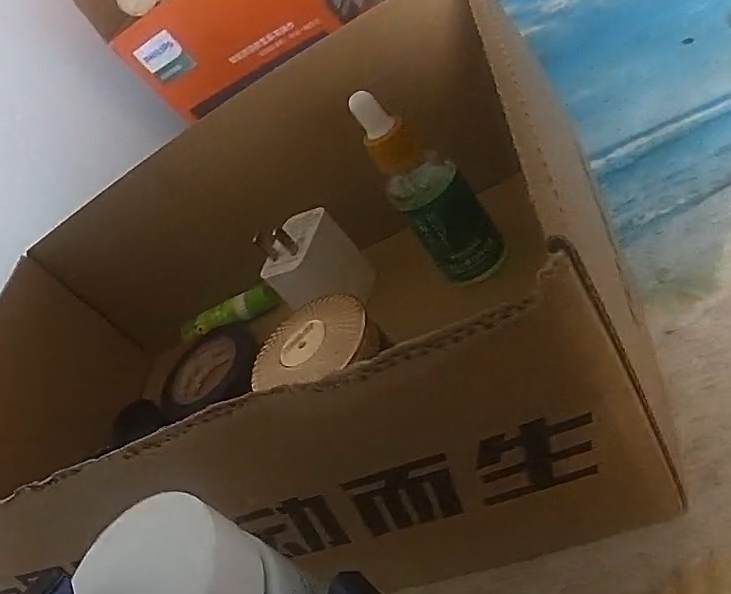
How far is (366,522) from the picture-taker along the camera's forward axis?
211mm

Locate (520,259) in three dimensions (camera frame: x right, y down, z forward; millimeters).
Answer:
(68, -17, 325)

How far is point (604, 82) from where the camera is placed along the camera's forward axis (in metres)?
0.384

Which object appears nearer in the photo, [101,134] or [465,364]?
[465,364]

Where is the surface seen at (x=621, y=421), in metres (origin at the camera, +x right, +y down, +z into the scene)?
(0.064, 0.028, 0.175)

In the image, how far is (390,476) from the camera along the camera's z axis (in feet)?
0.632

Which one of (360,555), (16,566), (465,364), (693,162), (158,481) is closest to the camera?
(465,364)

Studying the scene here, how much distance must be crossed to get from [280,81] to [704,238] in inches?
7.91

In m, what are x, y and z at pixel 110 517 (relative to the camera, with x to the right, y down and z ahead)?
(-0.079, 0.069, 0.217)

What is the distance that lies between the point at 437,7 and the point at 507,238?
0.354 ft

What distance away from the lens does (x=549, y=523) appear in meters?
0.209

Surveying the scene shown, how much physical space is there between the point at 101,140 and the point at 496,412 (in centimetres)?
134.3

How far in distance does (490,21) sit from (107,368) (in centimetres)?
31.4

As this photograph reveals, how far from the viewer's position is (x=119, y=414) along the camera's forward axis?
0.423 metres

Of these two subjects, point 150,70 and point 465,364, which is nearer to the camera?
point 465,364

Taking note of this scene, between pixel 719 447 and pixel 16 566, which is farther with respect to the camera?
pixel 16 566

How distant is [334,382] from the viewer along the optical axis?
0.550 ft

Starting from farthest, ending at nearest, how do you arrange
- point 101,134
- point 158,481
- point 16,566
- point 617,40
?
point 101,134, point 617,40, point 16,566, point 158,481

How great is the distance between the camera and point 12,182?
1144mm

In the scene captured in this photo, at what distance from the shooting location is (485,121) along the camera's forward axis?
1.151ft

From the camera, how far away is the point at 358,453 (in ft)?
0.612

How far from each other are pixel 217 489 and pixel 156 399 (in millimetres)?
247

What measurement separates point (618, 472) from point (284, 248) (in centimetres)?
20.6
